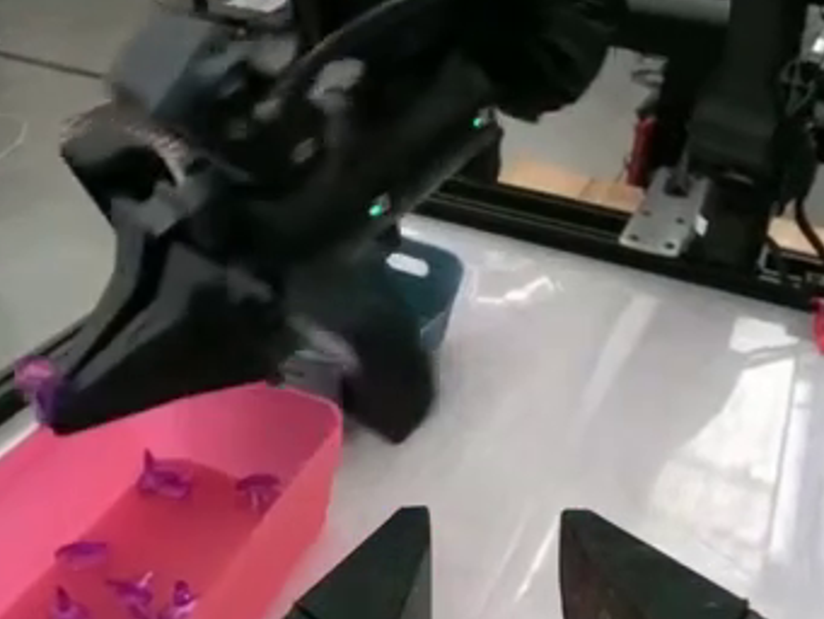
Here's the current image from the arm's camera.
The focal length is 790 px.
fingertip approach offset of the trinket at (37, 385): 15 centimeters.
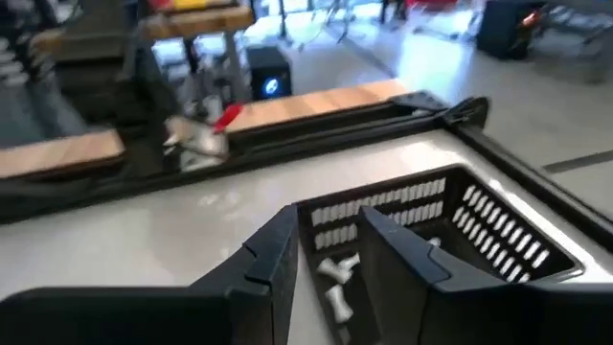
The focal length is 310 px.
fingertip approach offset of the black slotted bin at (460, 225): 13 centimeters.
